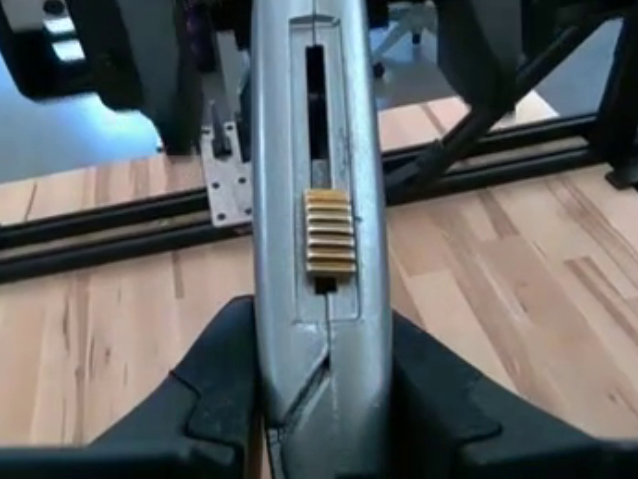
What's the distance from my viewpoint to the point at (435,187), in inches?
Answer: About 26.7in.
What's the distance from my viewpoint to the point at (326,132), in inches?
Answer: About 3.6in.
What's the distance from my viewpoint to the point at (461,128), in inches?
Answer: About 25.0in.
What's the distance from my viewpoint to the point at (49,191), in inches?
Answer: About 28.6in.
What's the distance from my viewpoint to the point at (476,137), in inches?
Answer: About 25.1in.
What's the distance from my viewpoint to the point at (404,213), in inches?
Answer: About 26.3in.
